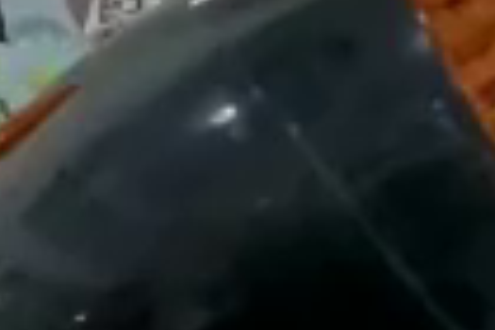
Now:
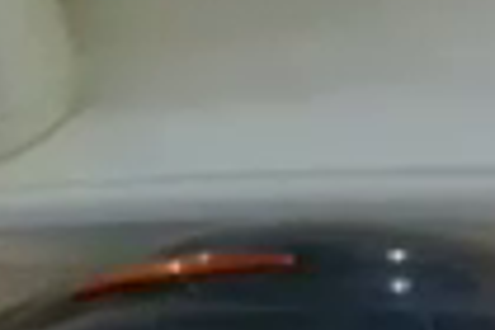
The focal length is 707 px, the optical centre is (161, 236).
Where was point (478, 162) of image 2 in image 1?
out of view
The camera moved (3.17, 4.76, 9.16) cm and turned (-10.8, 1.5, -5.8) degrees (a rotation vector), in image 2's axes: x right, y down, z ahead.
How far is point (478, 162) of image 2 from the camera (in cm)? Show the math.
In image 1: out of view, so can't triangulate
Depth by eye ≈ 16.1 cm
